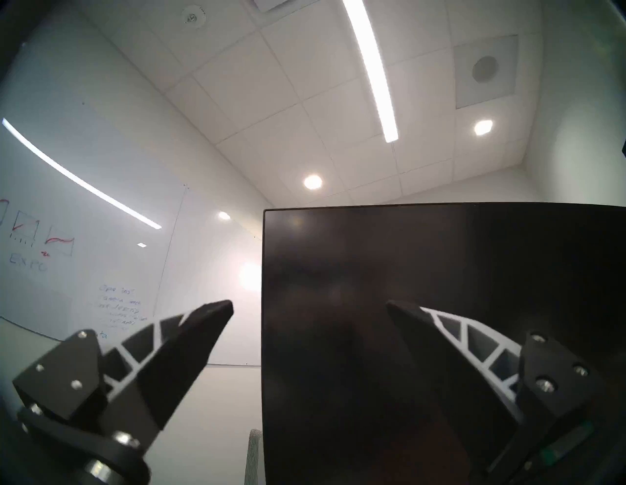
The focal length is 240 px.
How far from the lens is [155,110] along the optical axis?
158.9 cm

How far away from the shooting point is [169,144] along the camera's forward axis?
5.453 feet

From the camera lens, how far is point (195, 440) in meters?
1.235

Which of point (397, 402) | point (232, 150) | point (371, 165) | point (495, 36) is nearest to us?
point (397, 402)

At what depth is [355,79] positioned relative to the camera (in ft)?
5.471

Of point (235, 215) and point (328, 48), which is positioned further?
point (235, 215)

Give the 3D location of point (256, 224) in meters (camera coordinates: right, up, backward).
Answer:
(-0.595, 0.182, -2.565)

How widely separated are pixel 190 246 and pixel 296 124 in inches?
52.03

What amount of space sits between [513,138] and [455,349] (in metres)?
3.083

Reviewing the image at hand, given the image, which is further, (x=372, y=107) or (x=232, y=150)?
(x=232, y=150)

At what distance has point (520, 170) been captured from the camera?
2397 millimetres

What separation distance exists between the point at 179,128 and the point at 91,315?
4.978ft

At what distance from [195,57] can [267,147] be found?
93.9cm

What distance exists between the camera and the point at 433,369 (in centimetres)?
7.8

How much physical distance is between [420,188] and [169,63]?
2.780 m

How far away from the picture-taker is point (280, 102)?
1809 millimetres

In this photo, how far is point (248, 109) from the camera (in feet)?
6.084

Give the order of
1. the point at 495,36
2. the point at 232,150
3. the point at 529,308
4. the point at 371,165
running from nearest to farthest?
the point at 529,308 → the point at 495,36 → the point at 232,150 → the point at 371,165

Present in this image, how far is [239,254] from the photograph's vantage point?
2.172 metres

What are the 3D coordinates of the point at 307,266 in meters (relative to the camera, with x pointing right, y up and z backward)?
(-0.003, -0.022, -0.203)

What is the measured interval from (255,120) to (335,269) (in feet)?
6.856

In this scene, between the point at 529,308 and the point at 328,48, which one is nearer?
the point at 529,308

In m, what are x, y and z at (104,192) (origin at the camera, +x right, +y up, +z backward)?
(-1.149, 0.272, -1.154)
